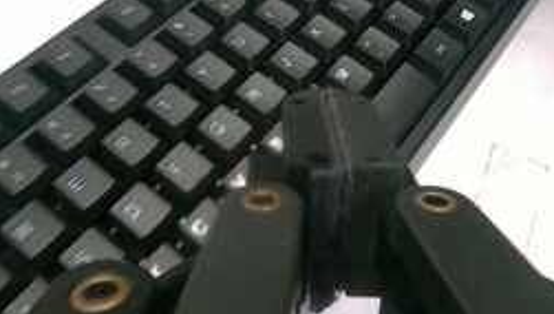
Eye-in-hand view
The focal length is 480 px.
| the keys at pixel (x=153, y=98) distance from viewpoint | 16cm |
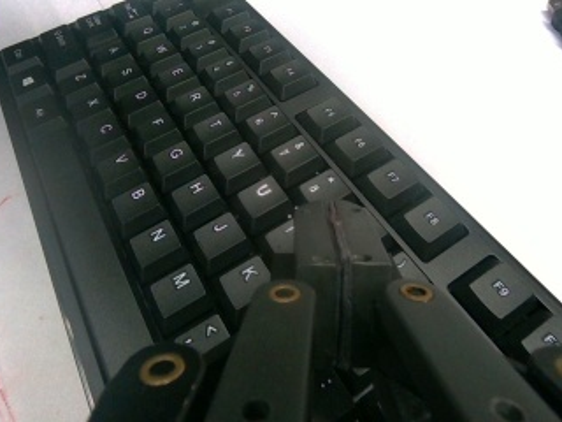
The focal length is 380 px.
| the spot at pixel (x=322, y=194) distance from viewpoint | 13cm |
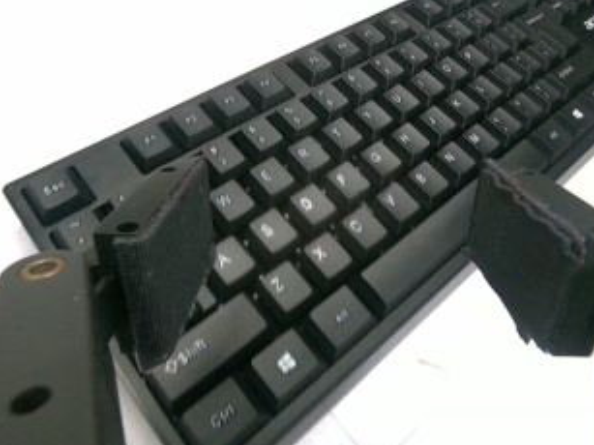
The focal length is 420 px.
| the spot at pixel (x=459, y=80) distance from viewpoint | 20cm |
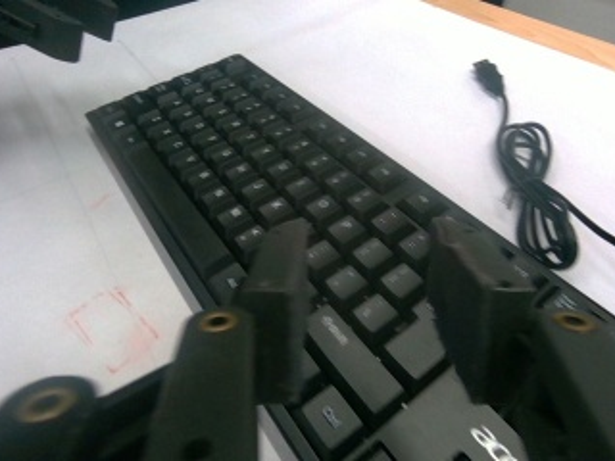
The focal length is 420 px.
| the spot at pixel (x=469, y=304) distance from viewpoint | 8cm |
